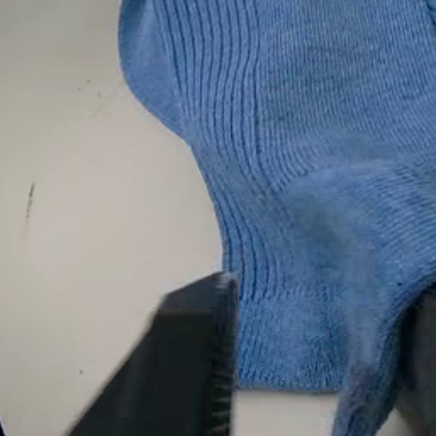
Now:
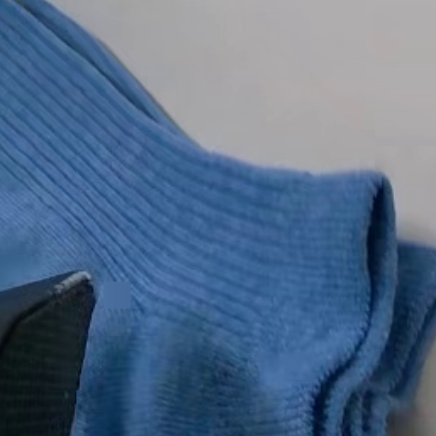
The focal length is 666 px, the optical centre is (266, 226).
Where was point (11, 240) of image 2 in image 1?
[338, 100]
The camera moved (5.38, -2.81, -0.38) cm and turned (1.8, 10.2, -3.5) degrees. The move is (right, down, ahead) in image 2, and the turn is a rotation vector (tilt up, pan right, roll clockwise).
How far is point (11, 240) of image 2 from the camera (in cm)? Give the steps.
Match in image 1: (338, 100)
Lens distortion: small
Without the rotation = (338, 100) rotated by (-1.8, -10.2, 3.5) degrees = (226, 123)
Shift in x = 226 − 11 = 215 px
Pixels from centre = 226 − 266 = -40 px
Depth = (focal length × move right − pixels from centre × move ahead) ÷ shift = (666 × 5.38 − (-40) × (-0.38)) ÷ 215 = (3583.08 − 15.2) ÷ 215 = 3567.88 ÷ 215 = 16.6 cm
